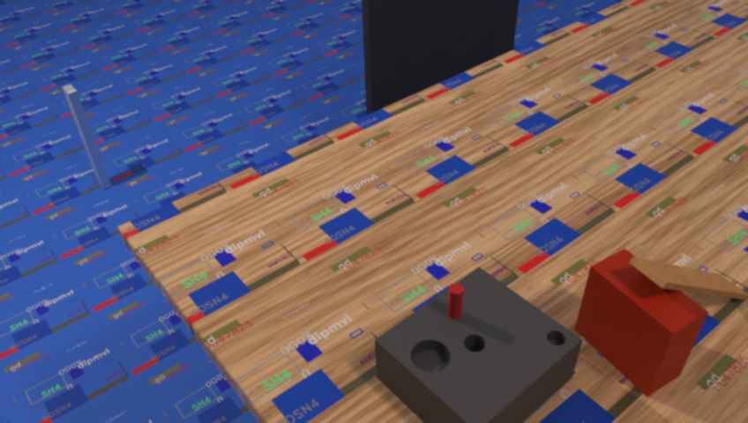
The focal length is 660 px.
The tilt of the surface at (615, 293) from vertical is 1°.
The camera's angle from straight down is 50°.
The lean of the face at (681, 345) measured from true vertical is 0°.
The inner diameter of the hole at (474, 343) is 1 inch.
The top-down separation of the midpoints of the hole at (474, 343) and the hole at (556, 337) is 3 inches.
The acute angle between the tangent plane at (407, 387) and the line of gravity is 0°.
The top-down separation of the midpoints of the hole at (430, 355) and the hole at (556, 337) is 5 inches.
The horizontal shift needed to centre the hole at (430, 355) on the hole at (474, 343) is 2 inches.
